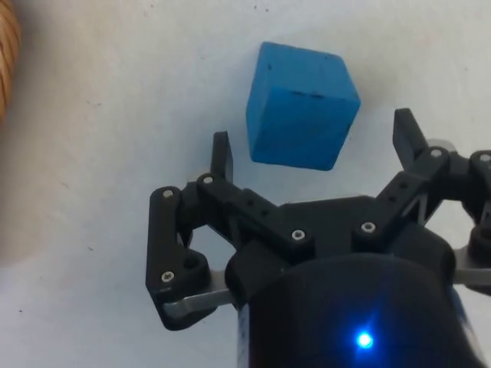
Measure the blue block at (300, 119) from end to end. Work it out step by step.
Physical size ≈ 6.7 cm
Edge pixels: (292, 165), (313, 52)
Size in pixels = √((313 − 292)² + (165 − 52)²) = 115 px
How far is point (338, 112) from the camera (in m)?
0.24
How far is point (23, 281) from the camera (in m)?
0.40
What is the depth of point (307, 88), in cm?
23.8
